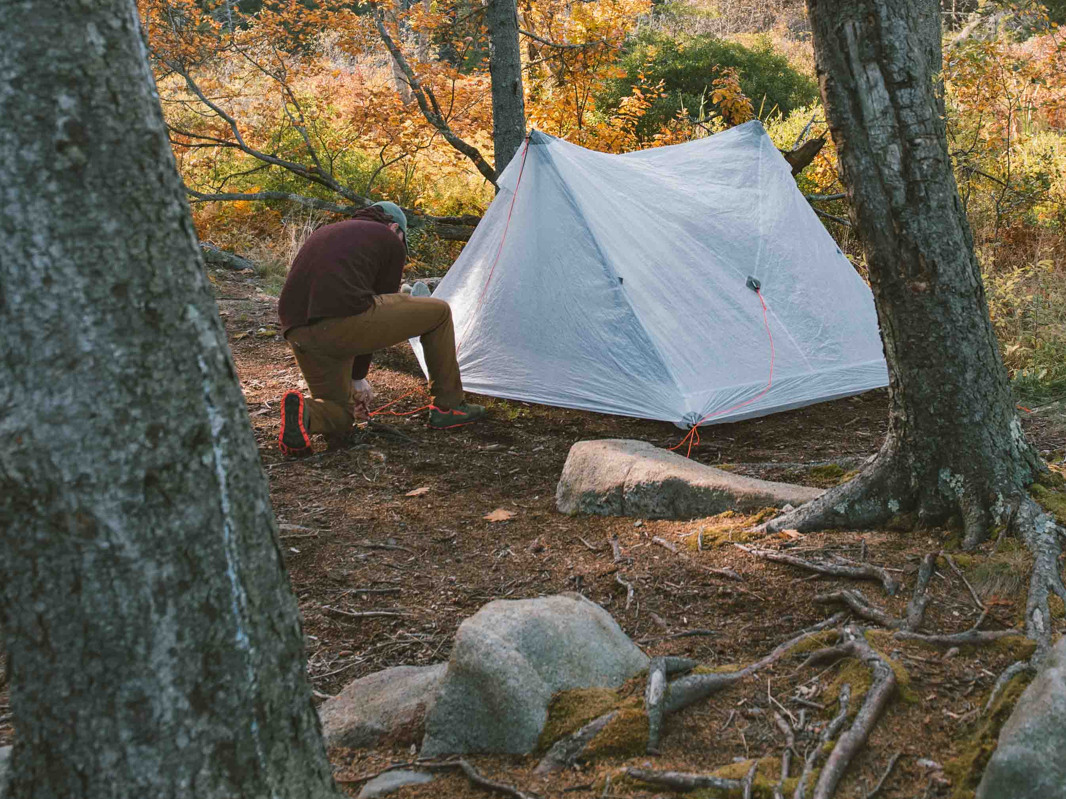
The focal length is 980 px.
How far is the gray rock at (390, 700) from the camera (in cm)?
240.4
